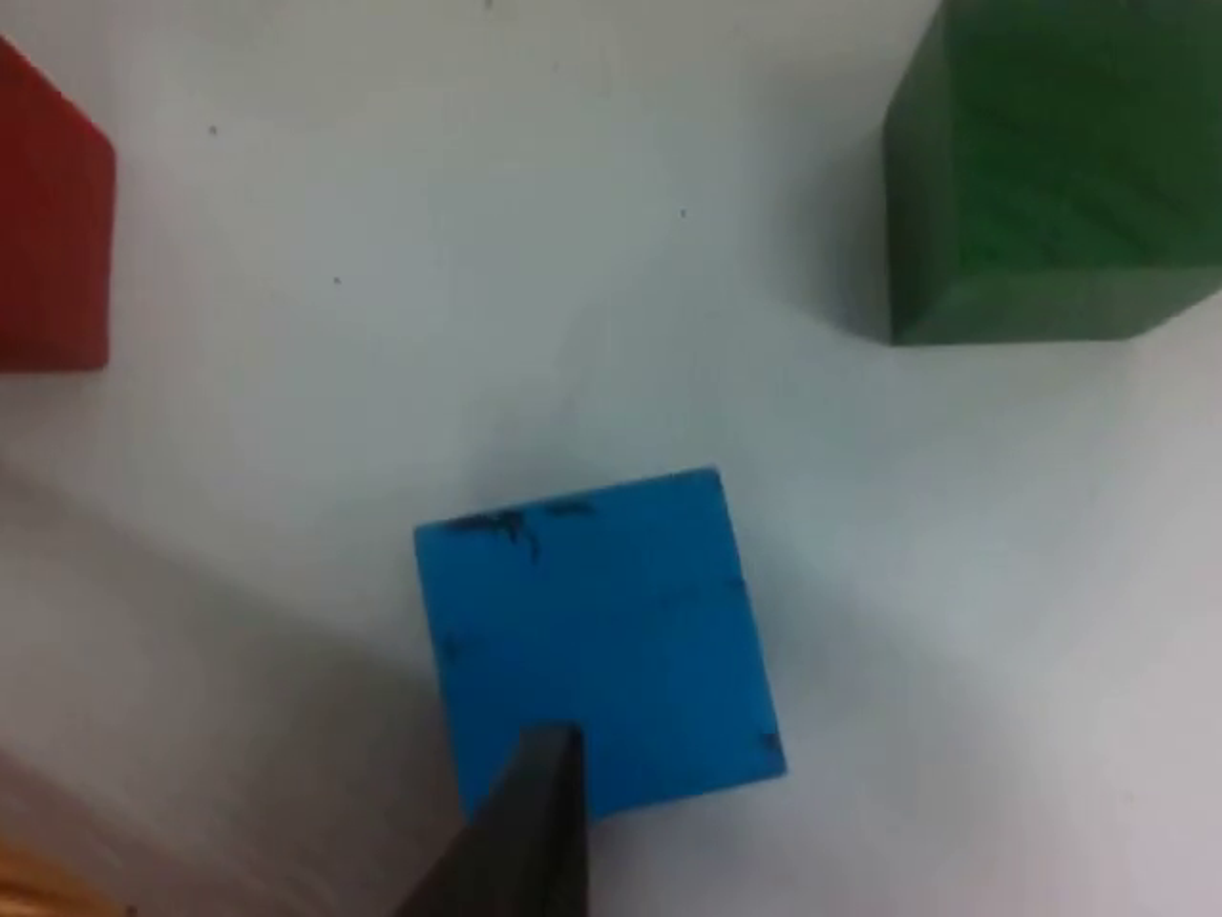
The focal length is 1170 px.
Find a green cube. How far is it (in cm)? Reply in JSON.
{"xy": [1041, 172], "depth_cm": 18.5}
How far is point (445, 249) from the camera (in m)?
0.24
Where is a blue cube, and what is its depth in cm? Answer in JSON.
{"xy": [596, 640], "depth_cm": 17.5}
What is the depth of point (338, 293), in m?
0.24
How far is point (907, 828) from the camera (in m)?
0.22
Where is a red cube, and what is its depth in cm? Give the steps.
Location: (48, 218)
Edges: (58, 90), (58, 369)
Apparent size = 369 − 90 = 279 px
True size ≈ 5.2 cm
Distance from the camera = focal length × true size ÷ apparent size = 1170 × 5.2 ÷ 279 = 21.8 cm
